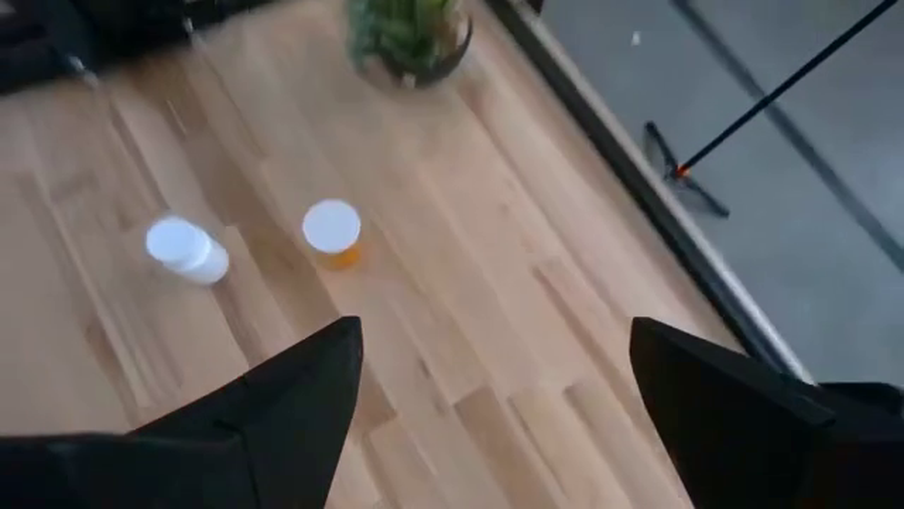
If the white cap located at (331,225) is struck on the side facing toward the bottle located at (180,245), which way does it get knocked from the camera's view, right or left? right
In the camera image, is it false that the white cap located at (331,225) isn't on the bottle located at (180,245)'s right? yes
